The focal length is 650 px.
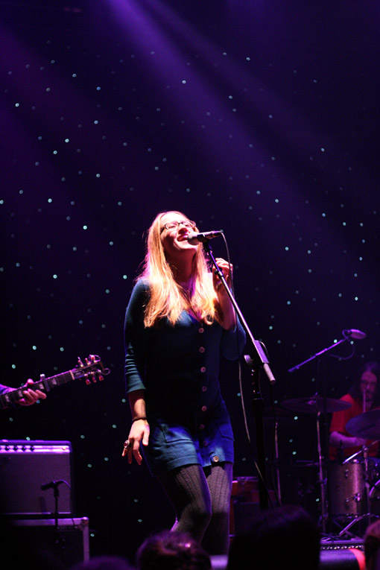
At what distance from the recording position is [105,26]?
669 cm

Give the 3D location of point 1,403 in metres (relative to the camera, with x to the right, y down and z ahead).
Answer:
(-1.45, 0.91, 5.02)

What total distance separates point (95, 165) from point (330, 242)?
280 cm

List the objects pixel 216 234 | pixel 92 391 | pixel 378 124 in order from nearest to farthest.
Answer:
pixel 216 234 → pixel 92 391 → pixel 378 124

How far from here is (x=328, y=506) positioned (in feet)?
20.5

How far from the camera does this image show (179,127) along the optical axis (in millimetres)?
6961

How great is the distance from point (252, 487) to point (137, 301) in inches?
157

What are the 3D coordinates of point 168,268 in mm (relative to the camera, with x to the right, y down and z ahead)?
(-107, -80, 3180)

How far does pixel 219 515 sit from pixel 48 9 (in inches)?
215

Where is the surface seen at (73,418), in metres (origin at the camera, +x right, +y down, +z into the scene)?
(-1.11, 1.27, 6.21)

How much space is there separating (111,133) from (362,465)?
4.22 meters

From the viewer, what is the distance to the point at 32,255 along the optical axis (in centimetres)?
629

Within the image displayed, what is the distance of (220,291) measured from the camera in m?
3.09

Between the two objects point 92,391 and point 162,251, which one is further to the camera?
point 92,391

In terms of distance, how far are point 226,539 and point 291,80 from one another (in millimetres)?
5718

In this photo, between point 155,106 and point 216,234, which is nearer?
point 216,234

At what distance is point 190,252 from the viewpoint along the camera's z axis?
321 cm

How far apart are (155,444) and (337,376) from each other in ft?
16.8

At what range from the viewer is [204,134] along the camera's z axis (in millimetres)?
7051

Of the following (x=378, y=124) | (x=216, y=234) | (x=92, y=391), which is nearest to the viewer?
(x=216, y=234)

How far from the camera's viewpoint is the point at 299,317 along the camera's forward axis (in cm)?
729

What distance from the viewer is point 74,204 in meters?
6.48

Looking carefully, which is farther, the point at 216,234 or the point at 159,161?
the point at 159,161
